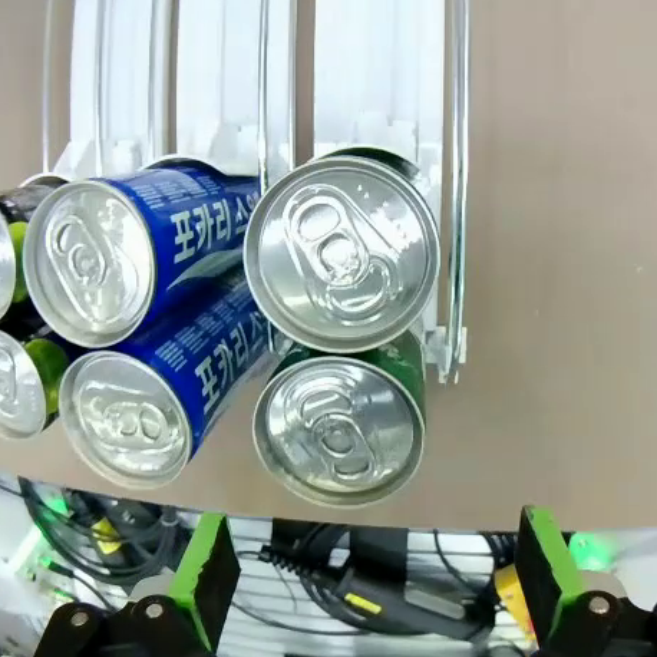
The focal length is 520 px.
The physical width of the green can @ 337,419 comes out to 5.1cm.
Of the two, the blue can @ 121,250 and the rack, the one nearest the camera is the blue can.
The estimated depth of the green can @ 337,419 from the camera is 14.8cm.
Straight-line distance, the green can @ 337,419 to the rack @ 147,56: 23.3cm.
